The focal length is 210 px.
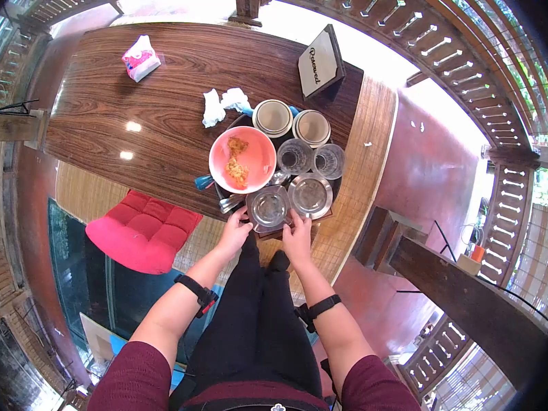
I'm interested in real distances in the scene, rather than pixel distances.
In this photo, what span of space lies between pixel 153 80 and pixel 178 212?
0.559 meters

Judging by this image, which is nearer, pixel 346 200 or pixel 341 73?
pixel 341 73

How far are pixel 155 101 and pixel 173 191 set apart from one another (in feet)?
0.933

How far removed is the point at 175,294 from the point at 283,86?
0.572 m

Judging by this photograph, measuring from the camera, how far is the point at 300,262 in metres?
0.430

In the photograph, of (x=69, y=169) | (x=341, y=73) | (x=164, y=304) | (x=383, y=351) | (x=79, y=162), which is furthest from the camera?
(x=383, y=351)

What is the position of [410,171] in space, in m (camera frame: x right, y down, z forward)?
(0.784, -0.189, 1.008)

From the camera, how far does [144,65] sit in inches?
16.50

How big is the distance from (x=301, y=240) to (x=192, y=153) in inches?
14.55

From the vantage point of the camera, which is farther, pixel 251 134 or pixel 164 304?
pixel 251 134

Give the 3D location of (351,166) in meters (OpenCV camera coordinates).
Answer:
(0.382, -0.192, 0.974)

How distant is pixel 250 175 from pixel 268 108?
0.180m

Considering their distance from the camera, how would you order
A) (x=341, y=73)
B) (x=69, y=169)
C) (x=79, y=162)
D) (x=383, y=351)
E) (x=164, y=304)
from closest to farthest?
(x=164, y=304)
(x=341, y=73)
(x=79, y=162)
(x=69, y=169)
(x=383, y=351)

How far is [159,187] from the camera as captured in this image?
21.38 inches

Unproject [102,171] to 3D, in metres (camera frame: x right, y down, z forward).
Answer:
(-0.551, -0.109, 0.504)

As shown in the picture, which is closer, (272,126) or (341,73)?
(341,73)

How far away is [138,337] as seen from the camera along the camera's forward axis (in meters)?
0.219

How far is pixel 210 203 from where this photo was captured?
56.2 centimetres

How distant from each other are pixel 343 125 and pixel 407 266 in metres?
0.637

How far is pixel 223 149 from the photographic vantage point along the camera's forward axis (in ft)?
1.591

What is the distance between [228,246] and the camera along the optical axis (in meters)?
0.416

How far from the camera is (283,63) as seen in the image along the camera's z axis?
51.2 centimetres

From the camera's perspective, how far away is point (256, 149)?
1.649 ft
